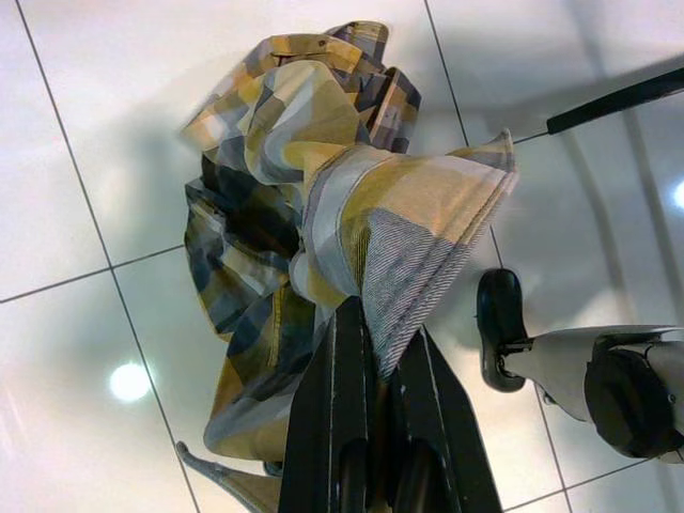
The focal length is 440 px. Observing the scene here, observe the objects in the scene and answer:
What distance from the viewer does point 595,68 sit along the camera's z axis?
703 mm

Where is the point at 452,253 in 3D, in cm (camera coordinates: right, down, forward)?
(1.9, -0.1, 7.8)

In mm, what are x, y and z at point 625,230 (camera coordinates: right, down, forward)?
(465, -45, 716)

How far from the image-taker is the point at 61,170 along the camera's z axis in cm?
64.3

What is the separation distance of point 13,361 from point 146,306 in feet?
0.700

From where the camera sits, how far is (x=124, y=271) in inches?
25.92

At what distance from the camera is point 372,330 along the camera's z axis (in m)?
0.080

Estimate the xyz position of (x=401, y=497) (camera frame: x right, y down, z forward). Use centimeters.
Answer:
(0.9, 3.8, 6.9)

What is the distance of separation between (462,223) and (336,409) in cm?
4.2

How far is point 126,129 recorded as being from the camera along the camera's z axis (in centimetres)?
64.6

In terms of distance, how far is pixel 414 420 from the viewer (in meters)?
0.069

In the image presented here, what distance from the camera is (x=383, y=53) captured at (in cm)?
66.9

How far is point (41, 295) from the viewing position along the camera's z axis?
0.650m

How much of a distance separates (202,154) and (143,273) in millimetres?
203

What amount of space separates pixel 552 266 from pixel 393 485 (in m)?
0.717

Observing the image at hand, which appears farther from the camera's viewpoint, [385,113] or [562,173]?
[562,173]

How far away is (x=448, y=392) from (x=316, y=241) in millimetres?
72

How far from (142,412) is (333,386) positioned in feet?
2.325

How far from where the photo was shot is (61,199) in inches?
25.38

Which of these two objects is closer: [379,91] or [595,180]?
[379,91]
